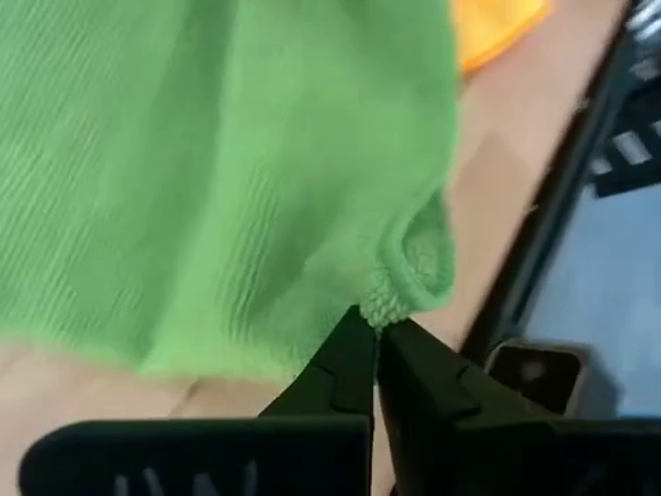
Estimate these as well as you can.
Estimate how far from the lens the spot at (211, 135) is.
Around 153 mm.

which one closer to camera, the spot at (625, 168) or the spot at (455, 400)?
The spot at (455, 400).

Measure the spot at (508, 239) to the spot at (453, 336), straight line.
Around 66 mm.

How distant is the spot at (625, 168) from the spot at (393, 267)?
Around 555 mm.

